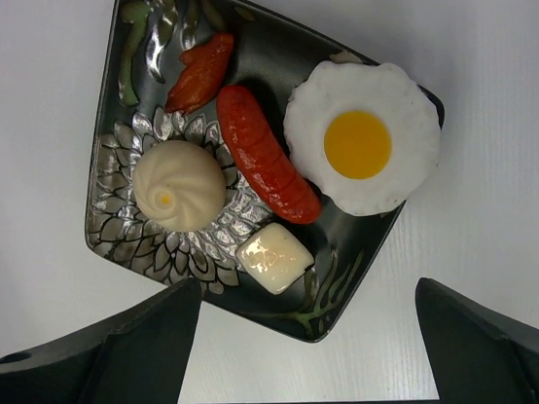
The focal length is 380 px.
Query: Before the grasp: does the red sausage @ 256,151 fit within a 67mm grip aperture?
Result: Yes.
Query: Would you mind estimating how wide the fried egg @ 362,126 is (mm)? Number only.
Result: 87
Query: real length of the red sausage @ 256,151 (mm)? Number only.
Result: 90
